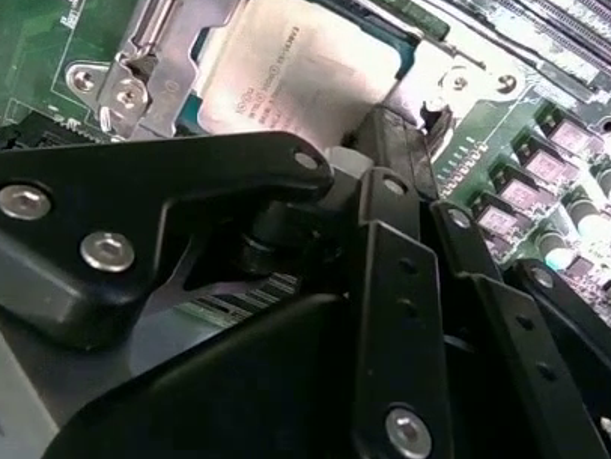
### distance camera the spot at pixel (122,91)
about 0.152 metres

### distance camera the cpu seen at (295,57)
about 0.142 metres

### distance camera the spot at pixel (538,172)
about 0.157 metres

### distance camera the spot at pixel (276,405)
about 0.072 metres

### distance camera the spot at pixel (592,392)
about 0.103 metres

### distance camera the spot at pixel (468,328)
about 0.099 metres

